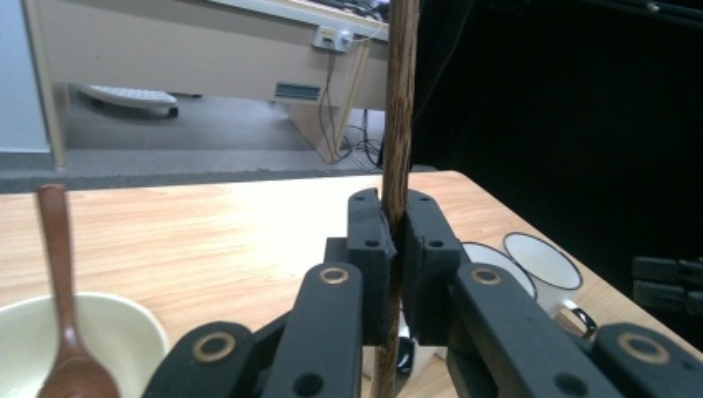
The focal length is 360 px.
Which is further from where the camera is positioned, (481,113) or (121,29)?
(481,113)

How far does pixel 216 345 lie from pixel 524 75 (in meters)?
1.59

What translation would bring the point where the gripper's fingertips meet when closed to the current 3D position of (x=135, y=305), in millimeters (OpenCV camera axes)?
(-155, 64, 125)

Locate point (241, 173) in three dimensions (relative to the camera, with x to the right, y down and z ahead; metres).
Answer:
(-0.504, -0.115, 1.626)

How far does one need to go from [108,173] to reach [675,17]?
1903 mm

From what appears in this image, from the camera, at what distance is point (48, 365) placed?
23.4cm

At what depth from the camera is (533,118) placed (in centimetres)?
138.0

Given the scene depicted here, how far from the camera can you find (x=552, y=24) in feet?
4.20

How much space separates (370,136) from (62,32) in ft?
4.72

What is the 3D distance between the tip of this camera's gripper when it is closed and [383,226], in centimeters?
2.6

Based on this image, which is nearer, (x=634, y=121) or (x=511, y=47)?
(x=634, y=121)

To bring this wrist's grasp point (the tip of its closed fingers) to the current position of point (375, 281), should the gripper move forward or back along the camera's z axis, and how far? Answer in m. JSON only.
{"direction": "back", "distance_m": 0.036}

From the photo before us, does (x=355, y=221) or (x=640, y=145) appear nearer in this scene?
(x=355, y=221)

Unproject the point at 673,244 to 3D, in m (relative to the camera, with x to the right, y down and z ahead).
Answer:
(0.912, 0.130, 1.013)

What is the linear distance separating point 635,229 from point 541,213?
31.3 centimetres

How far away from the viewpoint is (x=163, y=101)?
1.78 meters

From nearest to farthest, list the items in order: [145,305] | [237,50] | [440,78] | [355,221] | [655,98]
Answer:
1. [355,221]
2. [145,305]
3. [655,98]
4. [237,50]
5. [440,78]

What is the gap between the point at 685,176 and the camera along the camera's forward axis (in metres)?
0.99

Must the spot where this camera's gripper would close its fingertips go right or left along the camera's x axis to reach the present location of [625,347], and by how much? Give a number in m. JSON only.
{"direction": "right", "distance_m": 0.032}

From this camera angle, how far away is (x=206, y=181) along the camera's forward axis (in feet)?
4.91

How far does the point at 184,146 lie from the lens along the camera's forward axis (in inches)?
65.91

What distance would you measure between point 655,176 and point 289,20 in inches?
53.76

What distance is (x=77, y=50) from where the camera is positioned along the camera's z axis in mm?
1168

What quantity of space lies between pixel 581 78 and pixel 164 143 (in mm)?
1706

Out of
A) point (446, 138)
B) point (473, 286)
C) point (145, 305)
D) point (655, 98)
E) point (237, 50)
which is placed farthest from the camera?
point (446, 138)

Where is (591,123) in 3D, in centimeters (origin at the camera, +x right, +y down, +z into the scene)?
(79.8, -25.1, 119.5)

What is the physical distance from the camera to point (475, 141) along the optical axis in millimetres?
1637
